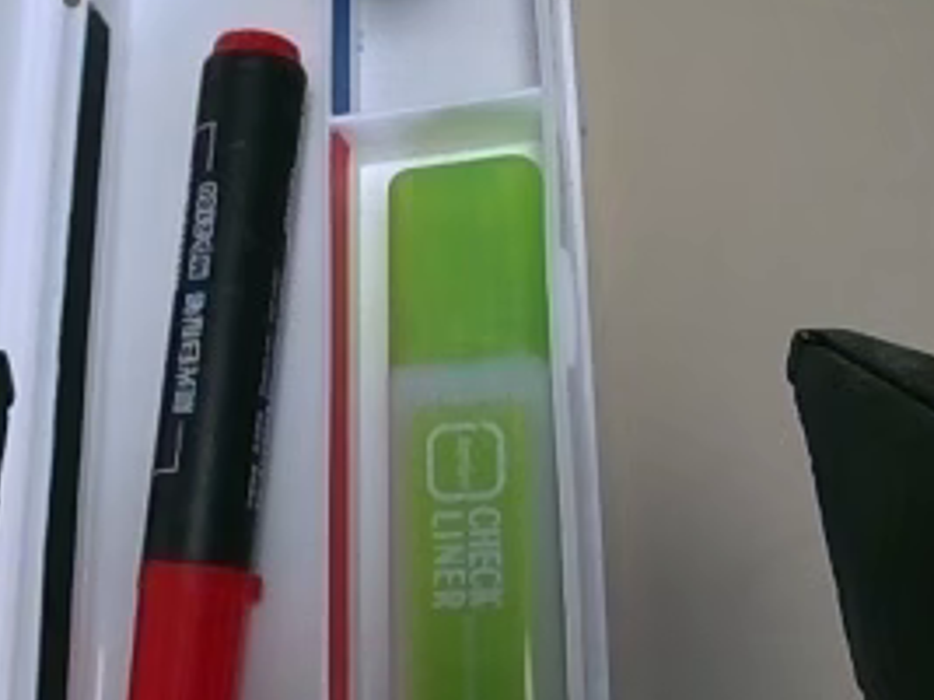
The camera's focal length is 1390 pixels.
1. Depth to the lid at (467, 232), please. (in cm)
23.2 cm.
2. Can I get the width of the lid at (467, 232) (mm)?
26 mm.
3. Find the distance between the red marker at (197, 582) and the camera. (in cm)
21.9 cm.
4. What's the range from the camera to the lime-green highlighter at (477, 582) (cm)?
21.6 cm.
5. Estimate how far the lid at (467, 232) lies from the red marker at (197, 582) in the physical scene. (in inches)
2.9 in.
